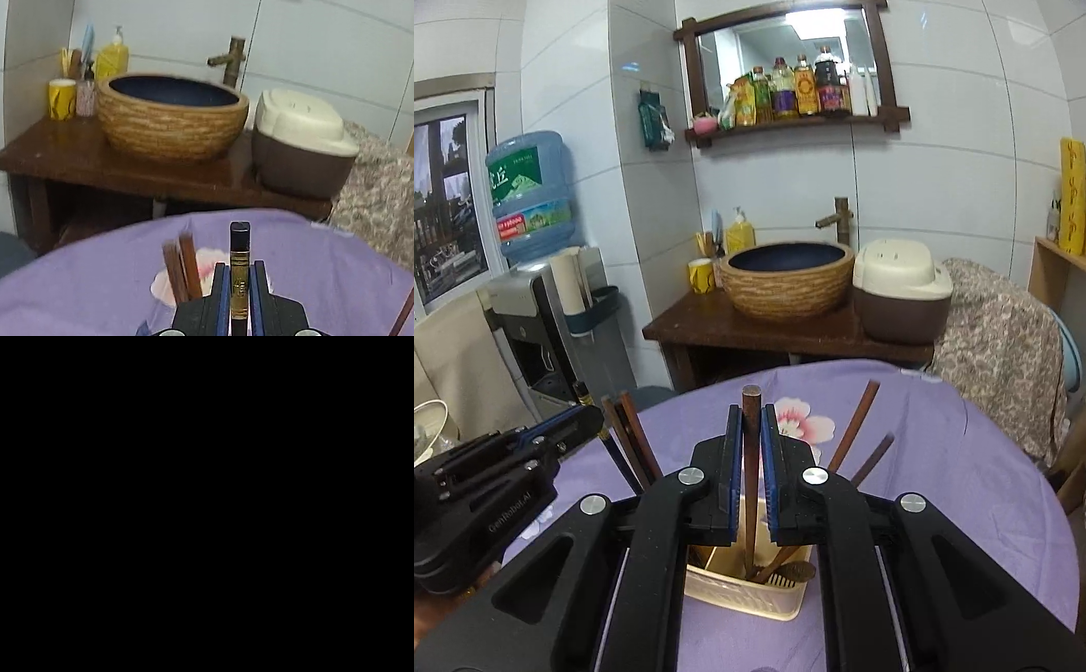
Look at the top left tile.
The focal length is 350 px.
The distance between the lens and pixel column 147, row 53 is 106 centimeters.
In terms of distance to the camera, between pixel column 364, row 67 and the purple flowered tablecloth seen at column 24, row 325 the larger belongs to pixel column 364, row 67.
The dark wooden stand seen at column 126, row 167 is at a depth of 74 centimeters.
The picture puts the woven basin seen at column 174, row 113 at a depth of 70 centimeters.
